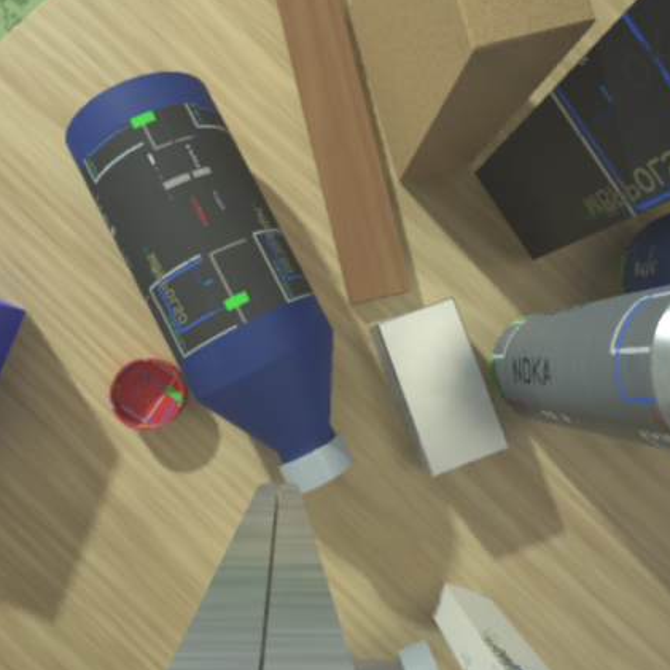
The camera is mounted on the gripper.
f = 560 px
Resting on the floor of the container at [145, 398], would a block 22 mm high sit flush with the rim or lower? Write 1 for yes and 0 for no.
0

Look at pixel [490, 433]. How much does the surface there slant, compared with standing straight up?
90°

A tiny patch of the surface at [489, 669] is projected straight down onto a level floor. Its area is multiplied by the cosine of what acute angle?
90°

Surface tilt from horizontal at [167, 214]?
10°

